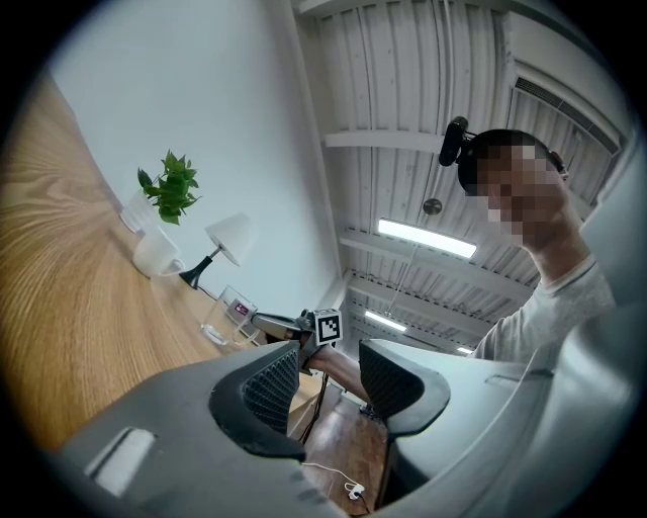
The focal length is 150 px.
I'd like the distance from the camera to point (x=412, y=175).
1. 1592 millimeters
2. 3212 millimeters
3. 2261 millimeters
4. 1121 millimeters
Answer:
1. 1592 millimeters
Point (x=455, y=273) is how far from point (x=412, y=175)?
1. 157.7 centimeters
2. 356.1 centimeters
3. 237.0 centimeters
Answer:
1. 157.7 centimeters
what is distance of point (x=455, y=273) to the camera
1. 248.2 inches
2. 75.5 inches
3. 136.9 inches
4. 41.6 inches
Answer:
2. 75.5 inches
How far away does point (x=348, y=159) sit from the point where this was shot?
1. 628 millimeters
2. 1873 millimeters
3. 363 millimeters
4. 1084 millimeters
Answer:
2. 1873 millimeters
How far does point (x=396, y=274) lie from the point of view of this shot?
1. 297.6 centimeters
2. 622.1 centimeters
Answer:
1. 297.6 centimeters
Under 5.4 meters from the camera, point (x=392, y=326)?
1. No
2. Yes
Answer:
2. Yes
